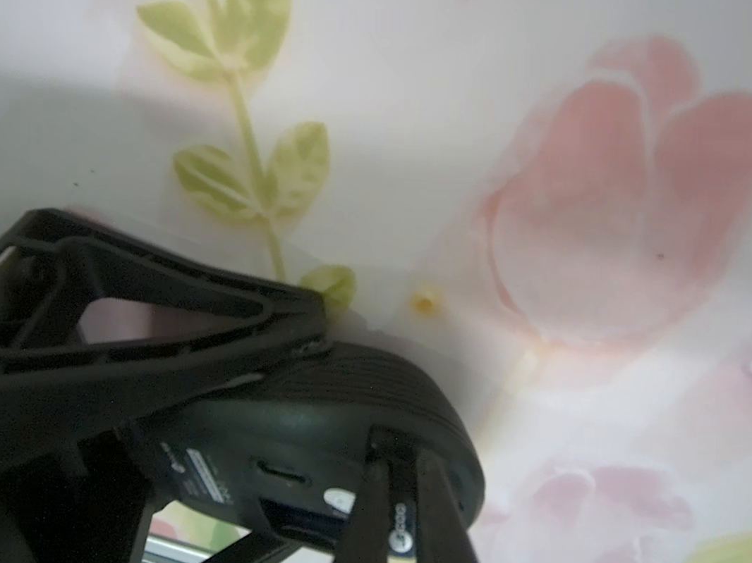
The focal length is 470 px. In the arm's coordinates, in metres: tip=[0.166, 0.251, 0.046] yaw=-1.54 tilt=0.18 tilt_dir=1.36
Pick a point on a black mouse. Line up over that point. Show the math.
Black mouse: pixel (314, 413)
Going straight down, the gripper lands at: (424, 360)
Offset right in the image ~ -0.020 m
Offset up in the image ~ 0.010 m (as if seen from straight overhead; perspective puts the point's pixel below the landing spot)
Image right, in the arm's axes = (cos(yaw), sin(yaw)) = (cos(-1.54), sin(-1.54)) = (0.031, -1.000)
Image up, in the arm's axes = (-sin(yaw), cos(yaw)) = (1.000, 0.031)
Move = offset right * image right + offset up * image up = -0.020 * (0.031, -1.000) + 0.010 * (1.000, 0.031) = (0.009, 0.020) m
Target = tip + move = (0.166, 0.251) + (0.009, 0.020) = (0.175, 0.271) m
Distance to move = sqrt(0.009**2 + 0.020**2) = 0.022 m
Lined up before the move (within 0.02 m)? 0.022 >= 0.02, so no
